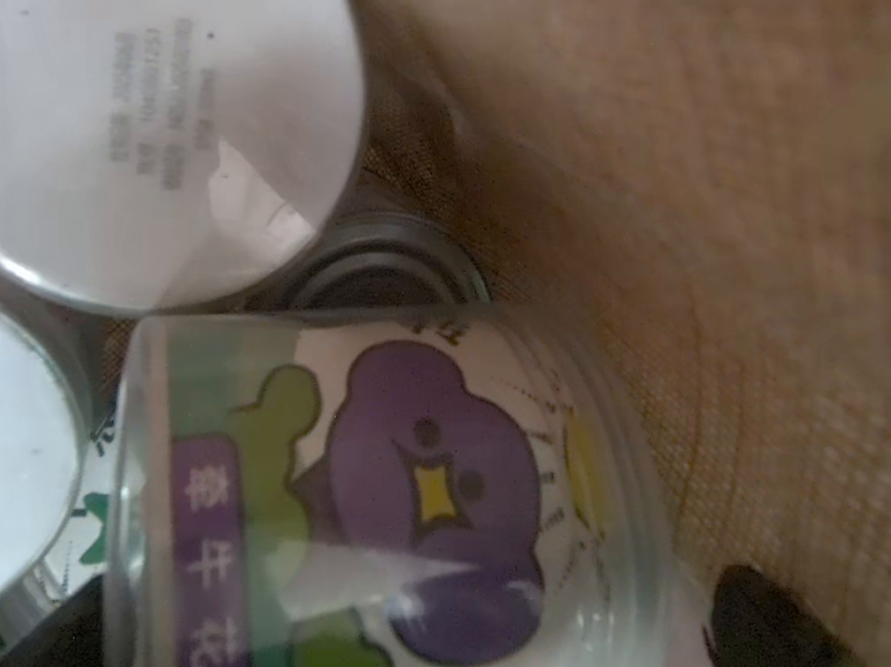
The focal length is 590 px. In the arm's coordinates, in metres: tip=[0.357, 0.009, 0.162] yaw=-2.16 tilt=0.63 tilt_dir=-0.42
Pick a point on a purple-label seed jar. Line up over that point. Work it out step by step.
Purple-label seed jar: at (403, 519)
Where the gripper would land: (425, 602)
Error right in the image ≈ -0.001 m
Error up in the image ≈ 0.016 m
Image right, in the arm's axes = (cos(yaw), sin(yaw)) = (cos(-2.16), sin(-2.16)) = (-0.556, -0.831)
Image up, in the arm's axes = (-sin(yaw), cos(yaw)) = (0.831, -0.556)
Move = error right * image right + error up * image up = -0.001 * (-0.556, -0.831) + 0.016 * (0.831, -0.556) = (0.014, -0.008) m
Goal = tip + move = (0.357, 0.009) + (0.014, -0.008) = (0.371, 0.001) m
Length of the move = sqrt(0.014^2 + (-0.008)^2) = 0.016 m
Lined up before the move (within 0.02 m)? 0.016 < 0.02, so yes
